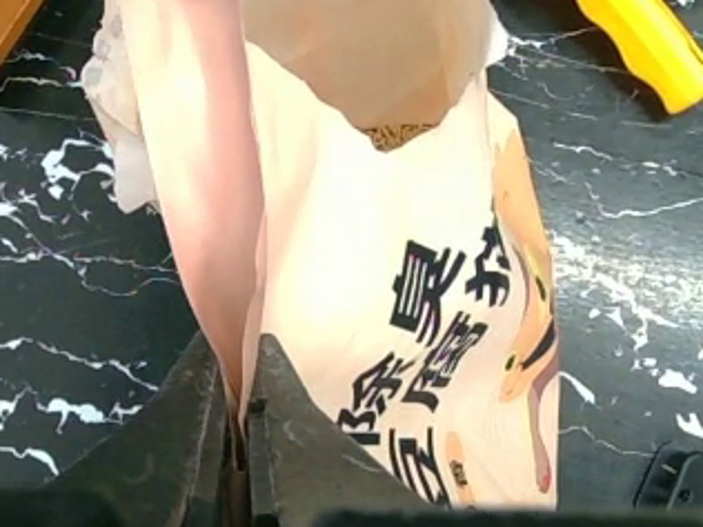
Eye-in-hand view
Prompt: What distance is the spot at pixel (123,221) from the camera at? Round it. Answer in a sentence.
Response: The distance from the camera to the spot at pixel (123,221) is 0.41 metres.

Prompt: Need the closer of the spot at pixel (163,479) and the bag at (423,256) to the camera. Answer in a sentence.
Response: Between the spot at pixel (163,479) and the bag at (423,256), the lens is nearest to the spot at pixel (163,479).

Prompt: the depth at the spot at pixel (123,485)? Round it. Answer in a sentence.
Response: The camera sees the spot at pixel (123,485) at a depth of 0.08 metres.

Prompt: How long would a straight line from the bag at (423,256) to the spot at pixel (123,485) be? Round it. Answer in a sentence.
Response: Measured in 3D, the distance from the bag at (423,256) to the spot at pixel (123,485) is 0.12 metres.

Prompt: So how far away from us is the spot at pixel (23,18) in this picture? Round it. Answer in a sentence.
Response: The spot at pixel (23,18) appears at a camera distance of 0.40 metres.

